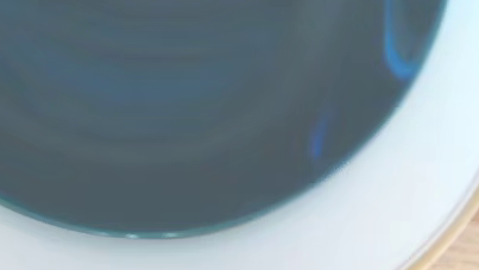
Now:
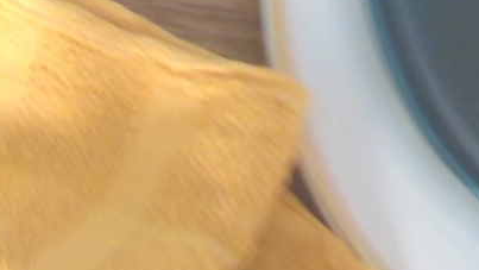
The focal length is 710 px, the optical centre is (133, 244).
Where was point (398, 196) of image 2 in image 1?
out of view
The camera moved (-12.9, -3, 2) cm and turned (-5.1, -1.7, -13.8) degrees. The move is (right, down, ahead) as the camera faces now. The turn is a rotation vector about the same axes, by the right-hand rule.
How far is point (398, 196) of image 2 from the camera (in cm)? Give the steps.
Same point in image 1: out of view, so can't triangulate
Estimated depth: about 21.5 cm
